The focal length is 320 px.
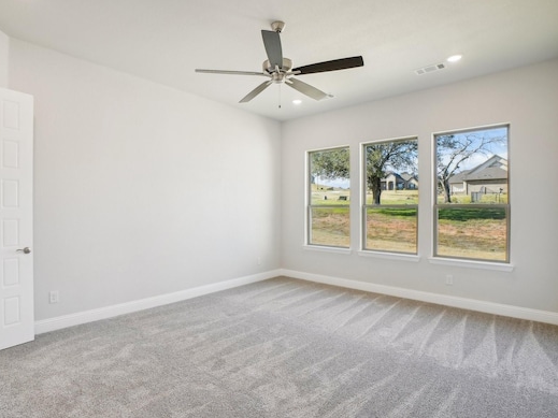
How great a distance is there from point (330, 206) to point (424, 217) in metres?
1.61

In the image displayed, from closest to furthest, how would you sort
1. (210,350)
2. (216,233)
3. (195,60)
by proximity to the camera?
(210,350), (195,60), (216,233)

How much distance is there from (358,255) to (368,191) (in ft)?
3.53

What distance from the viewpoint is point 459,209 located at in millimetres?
4689

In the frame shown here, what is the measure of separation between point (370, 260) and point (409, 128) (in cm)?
214

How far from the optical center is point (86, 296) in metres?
3.62

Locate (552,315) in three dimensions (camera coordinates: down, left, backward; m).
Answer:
(1.24, -3.16, -3.99)

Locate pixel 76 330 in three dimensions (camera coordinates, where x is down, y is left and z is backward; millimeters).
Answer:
(1332, 2218, -3352)

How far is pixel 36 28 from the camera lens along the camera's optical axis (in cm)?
291

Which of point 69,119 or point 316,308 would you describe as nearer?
point 69,119

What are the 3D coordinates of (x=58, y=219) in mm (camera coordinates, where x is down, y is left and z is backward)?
(120, 2455, -3391)

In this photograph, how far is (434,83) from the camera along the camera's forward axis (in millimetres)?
4604

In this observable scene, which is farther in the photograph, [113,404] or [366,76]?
[366,76]

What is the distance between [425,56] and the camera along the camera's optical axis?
3.75 m

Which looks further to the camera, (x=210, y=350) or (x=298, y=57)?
(x=298, y=57)

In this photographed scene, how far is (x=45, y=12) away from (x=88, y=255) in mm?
2483

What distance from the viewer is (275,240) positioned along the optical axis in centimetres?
636

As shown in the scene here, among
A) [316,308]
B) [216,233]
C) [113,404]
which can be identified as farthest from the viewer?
[216,233]

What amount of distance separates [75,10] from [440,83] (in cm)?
442

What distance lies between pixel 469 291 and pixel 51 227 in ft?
17.2

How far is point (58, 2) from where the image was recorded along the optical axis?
2.55m

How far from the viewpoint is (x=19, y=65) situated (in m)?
3.11

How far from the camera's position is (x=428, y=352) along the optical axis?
3.14 metres
